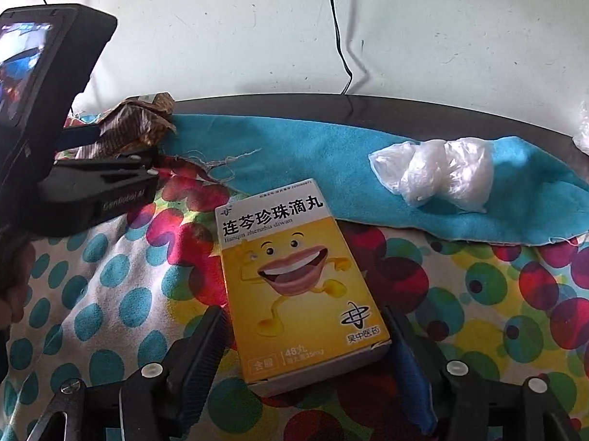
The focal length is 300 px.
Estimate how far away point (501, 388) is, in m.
0.064
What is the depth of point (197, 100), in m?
0.307
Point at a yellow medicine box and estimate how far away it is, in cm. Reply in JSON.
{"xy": [304, 313], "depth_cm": 9.8}
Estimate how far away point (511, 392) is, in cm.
6.1
